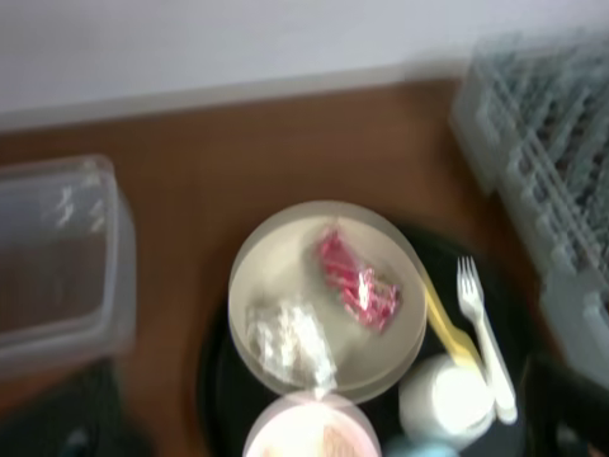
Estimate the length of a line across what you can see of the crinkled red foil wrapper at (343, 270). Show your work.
Actual span ≈ 11.3 cm
Edges: (318, 246), (391, 316)
Apparent span = √((391 − 318)² + (316 − 246)²) = 101 px
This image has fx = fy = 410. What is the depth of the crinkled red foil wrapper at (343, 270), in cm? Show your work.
Distance from the camera = focal length × actual span / apparent span = 410 × 11.3 / 101 = 45.9 cm
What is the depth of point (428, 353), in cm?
44.5
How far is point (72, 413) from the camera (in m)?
0.076
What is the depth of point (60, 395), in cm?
7.3
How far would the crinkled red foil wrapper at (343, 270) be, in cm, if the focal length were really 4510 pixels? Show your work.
Distance from the camera = focal length × actual span / apparent span = 4510 × 11.3 / 101 = 504.6 cm
